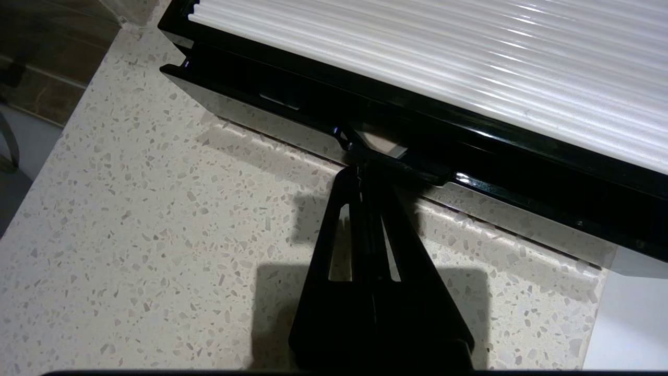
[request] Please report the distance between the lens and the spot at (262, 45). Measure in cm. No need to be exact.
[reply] Approximately 13 centimeters
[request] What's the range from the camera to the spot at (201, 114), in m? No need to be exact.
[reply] Approximately 0.20 meters
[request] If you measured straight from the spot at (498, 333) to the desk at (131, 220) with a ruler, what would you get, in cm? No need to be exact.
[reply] Approximately 20 centimeters
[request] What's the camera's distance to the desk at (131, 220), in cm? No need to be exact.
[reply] Approximately 19 centimeters
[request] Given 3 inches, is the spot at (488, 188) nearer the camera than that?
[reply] No
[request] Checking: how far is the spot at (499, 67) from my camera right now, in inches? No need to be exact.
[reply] Approximately 4 inches
